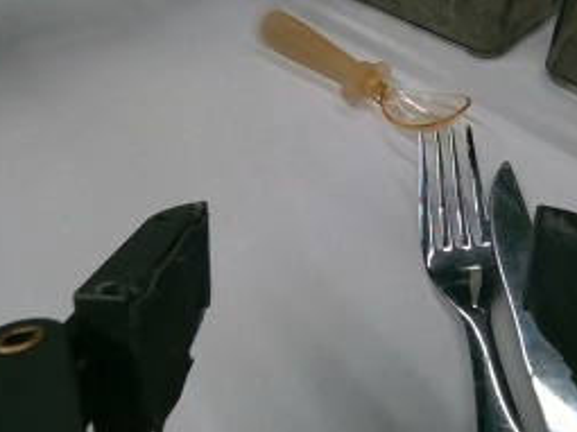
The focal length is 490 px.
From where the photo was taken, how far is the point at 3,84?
11.26 inches

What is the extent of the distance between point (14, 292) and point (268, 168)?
10.6 cm

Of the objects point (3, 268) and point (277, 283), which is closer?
point (277, 283)

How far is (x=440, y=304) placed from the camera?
0.499ft

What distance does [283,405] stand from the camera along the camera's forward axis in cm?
14.3

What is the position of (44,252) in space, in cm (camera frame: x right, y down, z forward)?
(-9.6, 1.4, 19.9)

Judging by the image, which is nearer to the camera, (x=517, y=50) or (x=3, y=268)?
(x=3, y=268)

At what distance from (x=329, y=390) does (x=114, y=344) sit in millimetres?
90

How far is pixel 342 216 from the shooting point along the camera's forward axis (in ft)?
0.592

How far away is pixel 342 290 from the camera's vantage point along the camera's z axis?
0.162 m

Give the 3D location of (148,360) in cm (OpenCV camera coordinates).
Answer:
(-2.0, 2.0, 7.1)

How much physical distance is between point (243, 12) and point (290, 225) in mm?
164

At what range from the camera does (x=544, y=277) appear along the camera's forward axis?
3.48 inches

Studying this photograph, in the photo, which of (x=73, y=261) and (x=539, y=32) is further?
(x=539, y=32)

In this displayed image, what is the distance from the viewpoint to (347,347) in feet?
0.492

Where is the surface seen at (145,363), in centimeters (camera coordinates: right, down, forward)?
(-2.0, 2.0, 7.0)

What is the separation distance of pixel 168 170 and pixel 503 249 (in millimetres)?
138

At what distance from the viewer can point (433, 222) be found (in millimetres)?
170

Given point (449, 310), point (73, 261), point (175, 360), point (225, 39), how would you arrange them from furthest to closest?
point (225, 39), point (73, 261), point (449, 310), point (175, 360)

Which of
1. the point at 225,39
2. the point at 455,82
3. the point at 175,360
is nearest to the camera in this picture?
the point at 175,360

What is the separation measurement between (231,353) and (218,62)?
0.533 ft

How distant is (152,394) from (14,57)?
300 mm

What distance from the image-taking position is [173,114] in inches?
9.40
